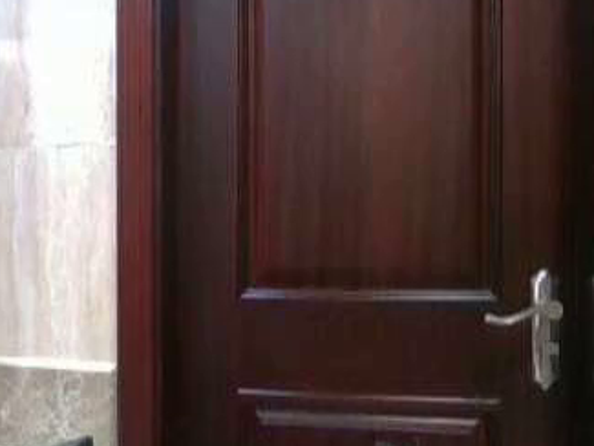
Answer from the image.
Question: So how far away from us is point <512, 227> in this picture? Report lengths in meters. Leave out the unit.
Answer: 1.100

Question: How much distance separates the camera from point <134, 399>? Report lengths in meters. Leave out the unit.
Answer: 0.994

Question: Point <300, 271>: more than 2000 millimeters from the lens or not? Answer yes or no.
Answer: no

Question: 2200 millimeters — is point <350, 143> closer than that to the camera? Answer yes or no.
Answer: yes

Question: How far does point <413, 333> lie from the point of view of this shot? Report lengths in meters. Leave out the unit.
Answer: 1.099

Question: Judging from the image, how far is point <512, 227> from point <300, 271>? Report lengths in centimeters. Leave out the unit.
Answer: 36.8

